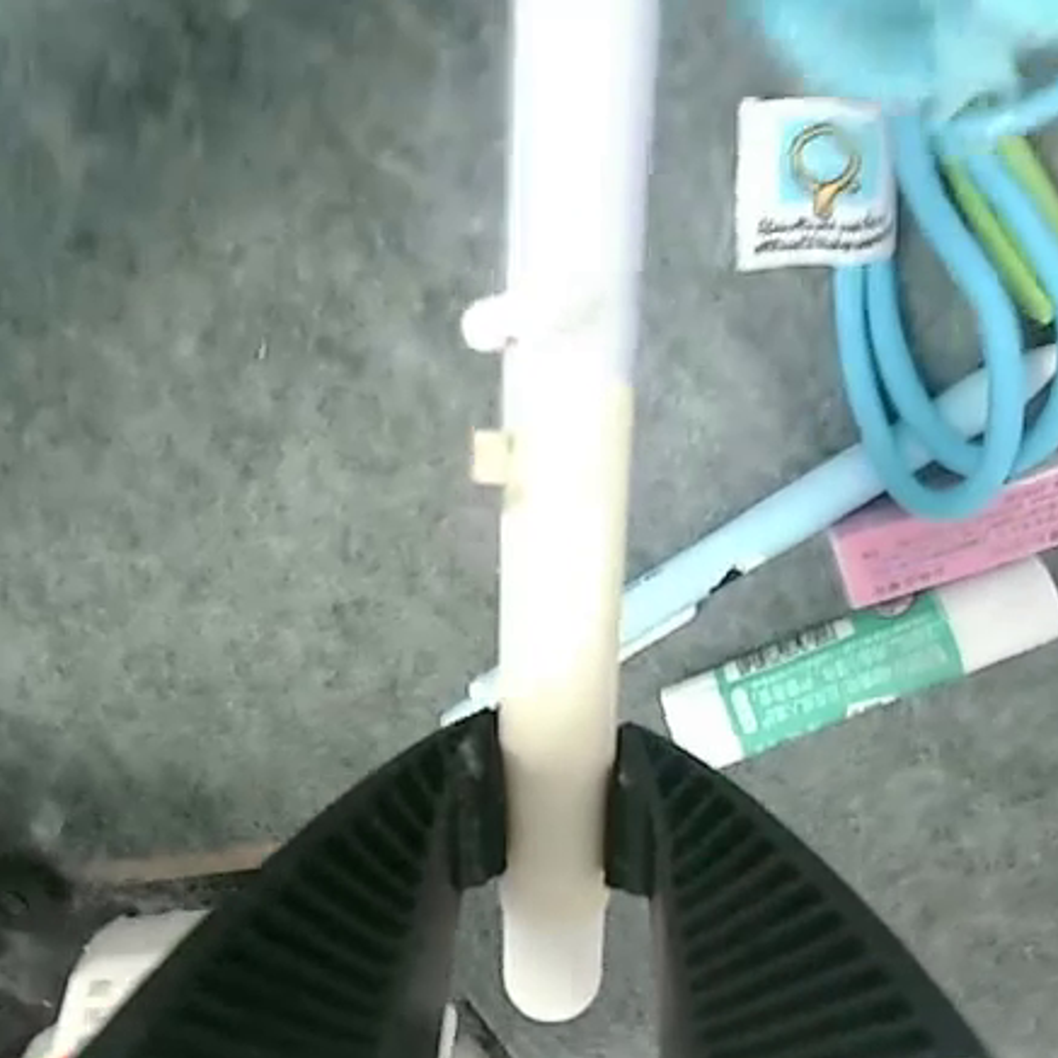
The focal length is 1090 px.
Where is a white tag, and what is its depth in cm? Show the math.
Pixel: (812, 182)
Opposite edges: (737, 185), (892, 185)
Size in the image = 892 - 737 = 155 px
Real size ≈ 2.9 cm
Distance = focal length * real size / size in the image = 1090 * 2.9 / 155 = 20.4 cm
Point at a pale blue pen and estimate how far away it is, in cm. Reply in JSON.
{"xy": [662, 604], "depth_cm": 23.5}
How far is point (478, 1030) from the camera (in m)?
0.286
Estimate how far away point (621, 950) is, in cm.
27.6
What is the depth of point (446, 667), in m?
0.248
